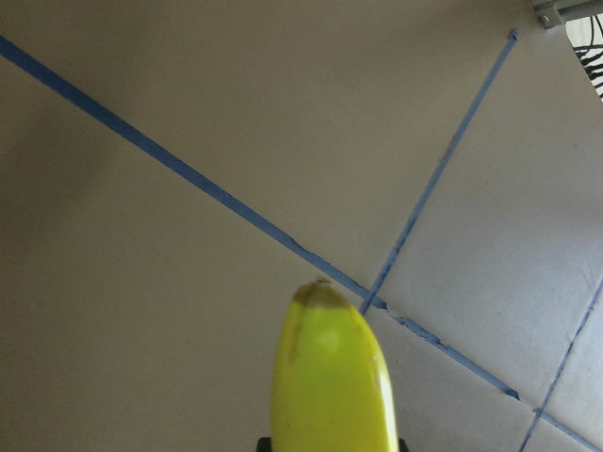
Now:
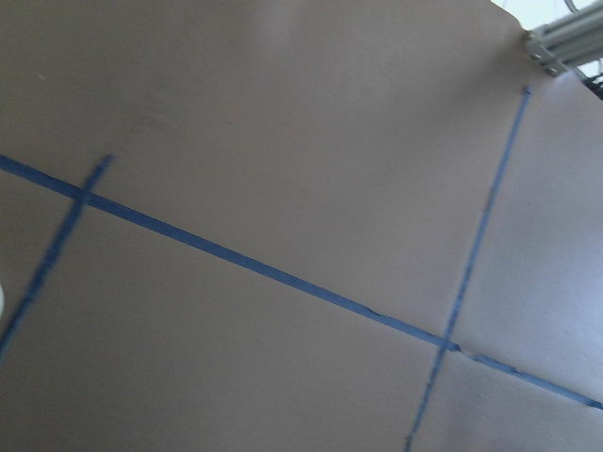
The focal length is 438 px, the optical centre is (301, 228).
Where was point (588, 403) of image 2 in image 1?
[505, 390]
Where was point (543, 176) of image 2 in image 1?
[511, 138]
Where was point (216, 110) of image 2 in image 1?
out of view
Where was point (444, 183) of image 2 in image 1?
[405, 116]
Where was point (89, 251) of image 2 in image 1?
out of view
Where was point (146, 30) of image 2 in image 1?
out of view
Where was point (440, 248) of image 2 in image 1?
[386, 189]
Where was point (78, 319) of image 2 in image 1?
out of view
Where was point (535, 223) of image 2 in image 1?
[493, 188]
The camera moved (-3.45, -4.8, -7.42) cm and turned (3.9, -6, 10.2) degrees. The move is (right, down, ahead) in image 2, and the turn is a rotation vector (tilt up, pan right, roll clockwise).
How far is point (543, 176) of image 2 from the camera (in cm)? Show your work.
In image 1: (511, 138)
Lens distortion: small
With the camera's turn undone = (511, 138) rotated by (-3.9, 6, -10.2) degrees = (549, 123)
Shift in y = 123 - 176 = -53 px
Pixels from centre = 123 - 228 = -105 px
Depth = (focal length * move down - pixels from centre * move ahead) / shift = (438 * (-4.8) - (-105) * (-7.42)) / (-53) = (-2102.4 - 779.1) / (-53) = -2881.5 / (-53) = 54.4 cm
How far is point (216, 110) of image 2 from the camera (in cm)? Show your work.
In image 1: out of view, so can't triangulate
Depth ~ 38.5 cm
